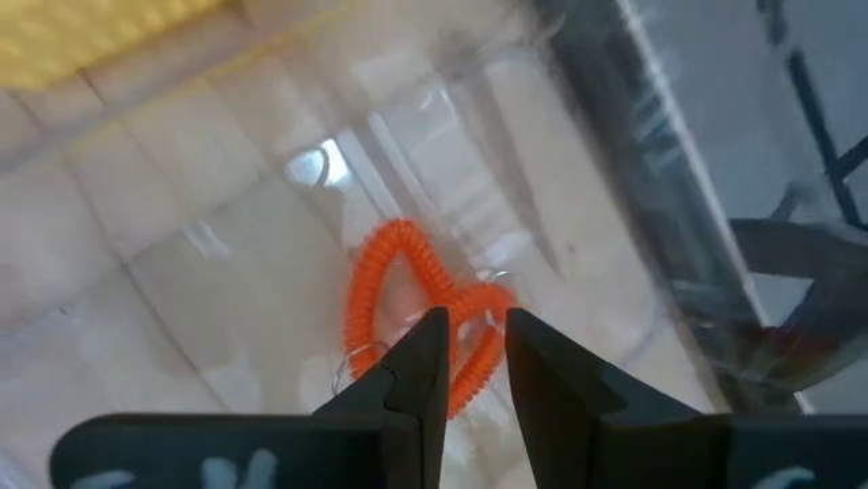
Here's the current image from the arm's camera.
**In gripper-forward terms, how far away is the orange-red spring keychain at (478,299) from the tips? Reply in plain English.**
1.9 inches from the fingertips.

